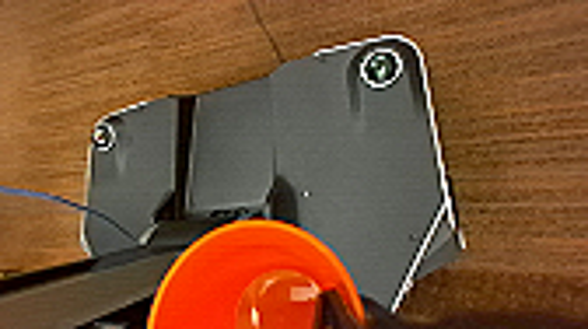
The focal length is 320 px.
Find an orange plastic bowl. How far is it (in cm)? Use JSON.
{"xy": [246, 278], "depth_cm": 16.6}
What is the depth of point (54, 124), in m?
0.934
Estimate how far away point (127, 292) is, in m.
0.245
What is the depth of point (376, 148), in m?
0.424
